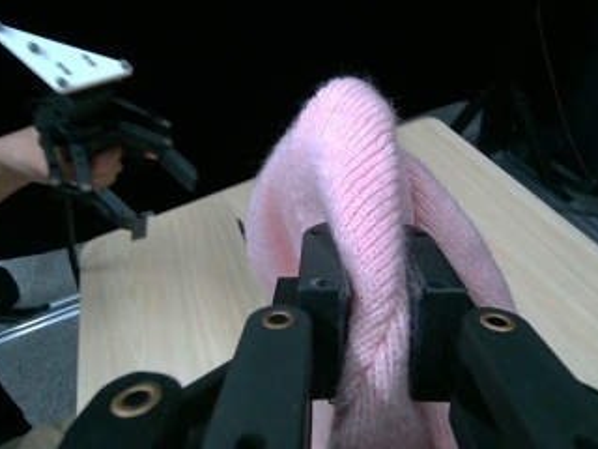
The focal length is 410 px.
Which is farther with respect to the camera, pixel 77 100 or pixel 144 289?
pixel 144 289

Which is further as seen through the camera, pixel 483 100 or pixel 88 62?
pixel 483 100

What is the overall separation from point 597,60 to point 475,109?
1.264 ft

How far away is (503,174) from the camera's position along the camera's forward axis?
557mm

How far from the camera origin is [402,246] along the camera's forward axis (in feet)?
0.279

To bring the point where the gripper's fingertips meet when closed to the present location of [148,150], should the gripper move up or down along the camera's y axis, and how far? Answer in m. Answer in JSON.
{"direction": "up", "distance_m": 0.076}

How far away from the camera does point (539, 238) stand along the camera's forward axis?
0.474m

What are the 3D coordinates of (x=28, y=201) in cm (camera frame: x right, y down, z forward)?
(-78.2, -6.8, 122.1)

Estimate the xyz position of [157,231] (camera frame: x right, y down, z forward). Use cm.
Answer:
(-20.4, 1.0, 60.4)

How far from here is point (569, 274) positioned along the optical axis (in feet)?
1.426

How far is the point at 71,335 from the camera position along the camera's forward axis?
1331mm

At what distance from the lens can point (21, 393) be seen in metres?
1.217

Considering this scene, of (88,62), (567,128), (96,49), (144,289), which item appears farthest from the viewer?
(567,128)

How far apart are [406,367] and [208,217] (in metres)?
0.548

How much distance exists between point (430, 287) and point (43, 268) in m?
1.758

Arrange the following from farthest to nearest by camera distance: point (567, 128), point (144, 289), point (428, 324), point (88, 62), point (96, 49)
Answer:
point (567, 128)
point (96, 49)
point (144, 289)
point (88, 62)
point (428, 324)

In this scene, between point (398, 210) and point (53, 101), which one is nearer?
point (398, 210)

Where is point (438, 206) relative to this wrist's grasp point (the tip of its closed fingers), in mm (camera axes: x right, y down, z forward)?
(27, -12, 9)

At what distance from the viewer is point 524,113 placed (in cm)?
137.0

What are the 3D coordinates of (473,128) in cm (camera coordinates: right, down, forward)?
(73.7, -40.6, 166.7)

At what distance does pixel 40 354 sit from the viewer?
1300 millimetres

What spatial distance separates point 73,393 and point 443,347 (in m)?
1.376

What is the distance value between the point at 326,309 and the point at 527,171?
5.436ft

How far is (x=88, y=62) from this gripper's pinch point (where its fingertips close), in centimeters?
32.1

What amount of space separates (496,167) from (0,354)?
4.982ft

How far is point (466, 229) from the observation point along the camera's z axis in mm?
121

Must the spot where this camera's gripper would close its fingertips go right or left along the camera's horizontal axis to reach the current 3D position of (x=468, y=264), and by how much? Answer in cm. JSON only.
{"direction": "right", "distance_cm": 3.4}
